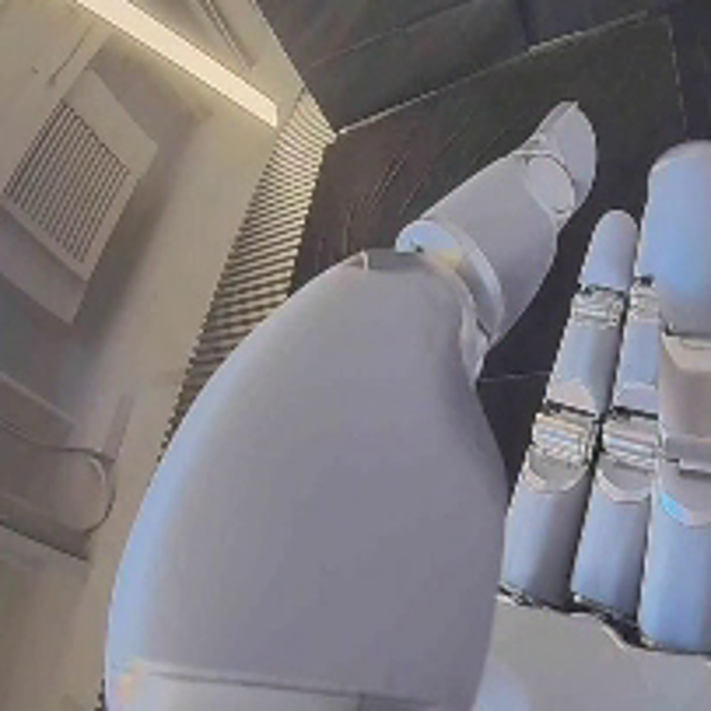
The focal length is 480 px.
At what distance from the camera does pixel (691, 96) appear (cm)? No need to be exact. Don't use digits.
Seventy-four centimetres

depth from camera for pixel (537, 82)
Answer in cm. No need to be exact. Don't use digits.
One hundred four centimetres

Determine the distance from pixel (691, 96) to pixel (481, 5). Answer in cm. No need to be exact. Don't use digits.
Fifty-eight centimetres

I'd like the distance from the camera to pixel (362, 204). Answer in cm. No need to be exact. Don't use digits.
One hundred twenty-two centimetres

Could you estimate how far pixel (162, 401) is from the camera (cm)? No need to be exact. Don't use digits.
One hundred fifty centimetres

What's the camera depth reading for pixel (481, 5) (cm)? No need to be exact. Don't use digits.
One hundred seven centimetres

What's the distance between pixel (194, 320) and pixel (162, 401) (cm)? No need to be exact. Don't use digits.
Twenty-seven centimetres

whether pixel (92, 639) is farther from the viewer than pixel (194, 320)
Yes or no?
No

